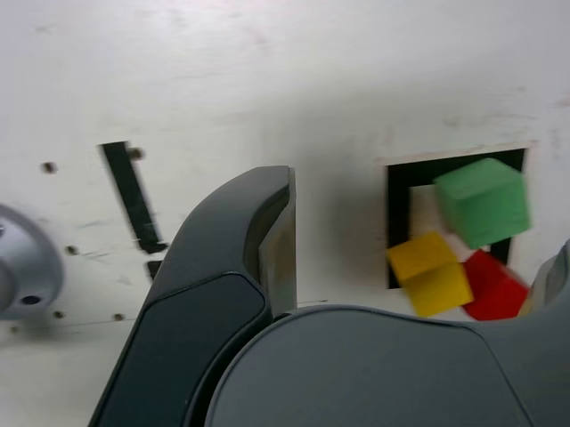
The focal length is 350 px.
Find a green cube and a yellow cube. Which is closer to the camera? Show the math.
Green cube: at (483, 200), depth ≈ 20.9 cm
Yellow cube: at (429, 275), depth ≈ 23.3 cm
Comparison: 20.9 < 23.3
Answer: green cube
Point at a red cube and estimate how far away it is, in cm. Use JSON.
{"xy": [492, 286], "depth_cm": 23.8}
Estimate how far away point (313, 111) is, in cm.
22.5
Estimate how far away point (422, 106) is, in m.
0.224
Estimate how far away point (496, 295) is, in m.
0.237
